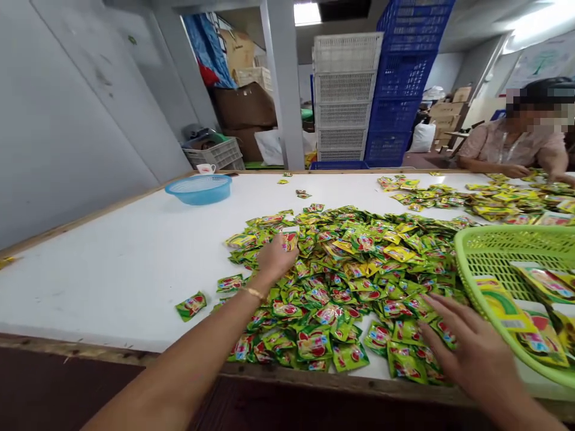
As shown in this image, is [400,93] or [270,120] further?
[270,120]

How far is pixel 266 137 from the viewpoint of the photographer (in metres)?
2.17

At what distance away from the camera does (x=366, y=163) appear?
2.20 metres

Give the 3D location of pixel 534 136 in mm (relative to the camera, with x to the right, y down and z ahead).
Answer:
(1248, -534, 794)

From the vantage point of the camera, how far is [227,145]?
1978 mm

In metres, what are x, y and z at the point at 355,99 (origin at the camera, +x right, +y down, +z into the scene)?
(0.622, -1.403, 1.661)

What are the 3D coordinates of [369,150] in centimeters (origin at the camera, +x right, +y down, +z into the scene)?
(98.2, -101.7, 212.9)

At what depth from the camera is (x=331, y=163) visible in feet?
7.62

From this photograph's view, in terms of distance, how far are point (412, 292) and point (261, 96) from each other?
2622 mm

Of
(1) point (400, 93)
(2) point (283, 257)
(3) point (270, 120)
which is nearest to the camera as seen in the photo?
(2) point (283, 257)

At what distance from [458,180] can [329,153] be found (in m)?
1.57

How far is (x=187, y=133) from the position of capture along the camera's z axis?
204.2 cm

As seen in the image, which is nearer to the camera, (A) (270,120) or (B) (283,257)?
(B) (283,257)

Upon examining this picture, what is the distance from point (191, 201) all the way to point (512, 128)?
1629 millimetres

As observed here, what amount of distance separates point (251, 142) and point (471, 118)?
11.186 ft

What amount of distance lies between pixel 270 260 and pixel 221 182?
737mm

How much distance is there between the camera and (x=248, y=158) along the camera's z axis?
8.441ft

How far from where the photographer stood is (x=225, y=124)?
2.33 m

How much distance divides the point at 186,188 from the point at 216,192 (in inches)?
4.94

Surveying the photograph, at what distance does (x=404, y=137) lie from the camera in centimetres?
196.8

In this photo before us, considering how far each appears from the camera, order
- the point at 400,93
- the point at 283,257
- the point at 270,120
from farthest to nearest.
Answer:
the point at 270,120 > the point at 400,93 > the point at 283,257

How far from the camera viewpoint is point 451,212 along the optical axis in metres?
0.65

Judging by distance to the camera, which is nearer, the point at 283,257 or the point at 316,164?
the point at 283,257
